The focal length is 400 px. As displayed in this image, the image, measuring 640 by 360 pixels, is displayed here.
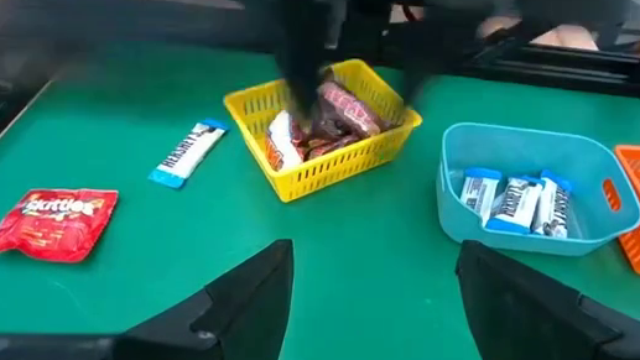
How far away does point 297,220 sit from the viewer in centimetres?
35.2

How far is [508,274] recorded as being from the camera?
0.080m

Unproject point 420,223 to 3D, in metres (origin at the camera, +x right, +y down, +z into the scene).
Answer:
(0.090, 0.039, 0.358)

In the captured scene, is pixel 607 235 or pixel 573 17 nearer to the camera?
pixel 573 17

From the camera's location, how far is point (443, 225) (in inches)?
13.56

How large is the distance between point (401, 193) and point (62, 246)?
28.9 cm

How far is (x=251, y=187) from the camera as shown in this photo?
1.223 ft

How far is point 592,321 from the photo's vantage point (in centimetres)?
6.2

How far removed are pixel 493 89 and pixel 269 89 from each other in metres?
0.284

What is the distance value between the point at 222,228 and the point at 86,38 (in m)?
0.345

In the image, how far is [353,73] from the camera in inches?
16.50

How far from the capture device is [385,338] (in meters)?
0.290

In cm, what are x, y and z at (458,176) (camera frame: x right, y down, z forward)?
(13.5, -0.4, 38.9)

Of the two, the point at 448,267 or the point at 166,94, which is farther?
the point at 166,94

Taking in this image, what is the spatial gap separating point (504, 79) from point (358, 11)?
0.203 metres

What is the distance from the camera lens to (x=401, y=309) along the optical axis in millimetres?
305

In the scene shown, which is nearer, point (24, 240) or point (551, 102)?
point (24, 240)
